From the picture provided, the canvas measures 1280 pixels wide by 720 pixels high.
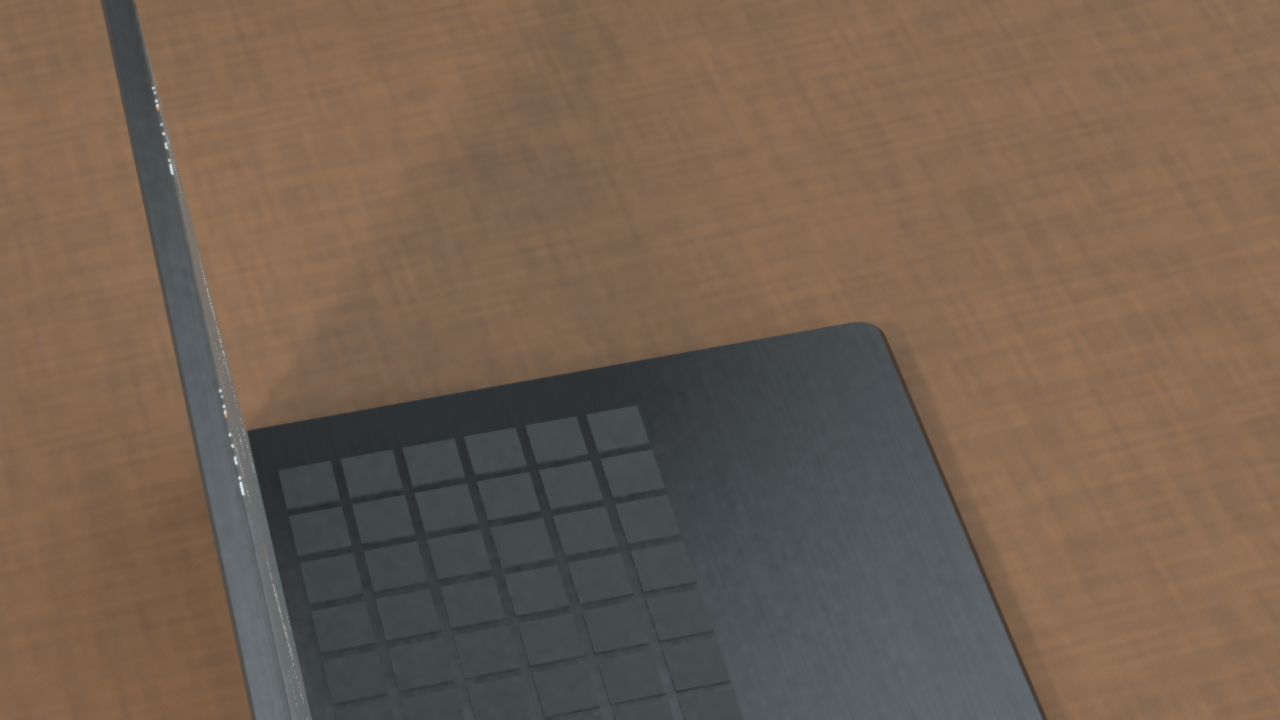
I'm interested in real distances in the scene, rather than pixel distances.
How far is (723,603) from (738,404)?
8.0 centimetres

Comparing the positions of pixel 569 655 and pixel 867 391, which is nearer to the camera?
pixel 569 655

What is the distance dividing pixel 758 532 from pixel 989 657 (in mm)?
80

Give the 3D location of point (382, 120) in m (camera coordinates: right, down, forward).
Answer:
(-0.087, -0.081, 1.137)

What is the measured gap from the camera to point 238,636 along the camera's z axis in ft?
2.371

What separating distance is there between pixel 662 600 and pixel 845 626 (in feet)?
0.175

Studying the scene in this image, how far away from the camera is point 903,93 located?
114.6 cm

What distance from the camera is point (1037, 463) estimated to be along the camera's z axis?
1025mm

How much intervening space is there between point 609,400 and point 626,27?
19.2cm

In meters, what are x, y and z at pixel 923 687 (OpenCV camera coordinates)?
(0.080, 0.093, 0.948)

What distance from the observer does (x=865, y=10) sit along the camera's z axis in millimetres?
1177

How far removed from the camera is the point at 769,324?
106.7cm

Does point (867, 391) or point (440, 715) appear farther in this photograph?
point (867, 391)

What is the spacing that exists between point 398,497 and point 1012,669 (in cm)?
19.0

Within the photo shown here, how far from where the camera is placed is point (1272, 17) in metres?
1.173

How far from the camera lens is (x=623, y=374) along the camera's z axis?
1035 millimetres

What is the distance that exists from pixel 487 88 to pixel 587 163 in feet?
0.170

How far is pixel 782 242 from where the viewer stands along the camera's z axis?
43.07 inches

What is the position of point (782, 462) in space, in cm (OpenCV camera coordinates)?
(4.3, 3.1, 100.9)

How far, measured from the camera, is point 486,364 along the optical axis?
3.462 ft
